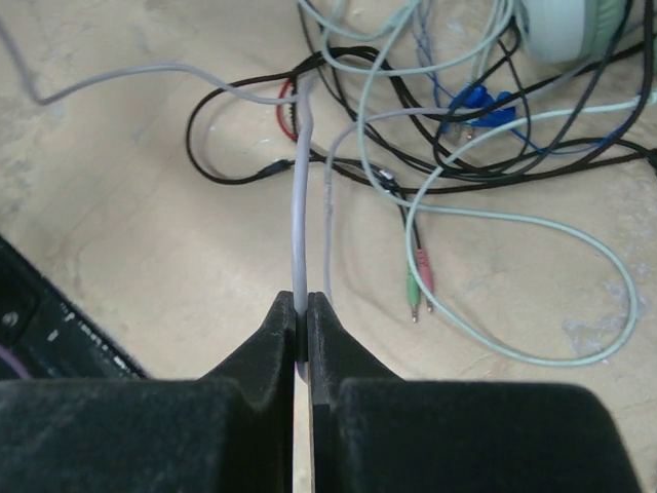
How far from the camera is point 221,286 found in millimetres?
394

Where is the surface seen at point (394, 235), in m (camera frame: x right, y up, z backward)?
(0.051, 0.008, -0.353)

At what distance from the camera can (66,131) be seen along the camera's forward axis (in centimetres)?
44.9

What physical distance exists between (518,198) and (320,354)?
0.929 feet

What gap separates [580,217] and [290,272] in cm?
22.0

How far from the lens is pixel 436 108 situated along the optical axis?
342 mm

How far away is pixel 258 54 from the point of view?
39.1cm

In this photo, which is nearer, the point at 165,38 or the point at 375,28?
the point at 375,28

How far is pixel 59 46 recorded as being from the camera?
0.455 m

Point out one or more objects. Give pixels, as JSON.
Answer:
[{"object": "thin grey cable", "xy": [301, 204]}]

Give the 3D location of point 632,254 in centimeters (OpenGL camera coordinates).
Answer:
(20.6, -0.5, -30.9)

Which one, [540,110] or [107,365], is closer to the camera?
[540,110]

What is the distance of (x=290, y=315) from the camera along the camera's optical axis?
0.116 m

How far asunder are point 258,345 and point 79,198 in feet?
1.399

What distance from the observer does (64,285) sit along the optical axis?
0.444 meters

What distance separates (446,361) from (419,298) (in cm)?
5.1

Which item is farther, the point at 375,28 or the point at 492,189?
the point at 375,28

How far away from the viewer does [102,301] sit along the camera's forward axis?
429mm
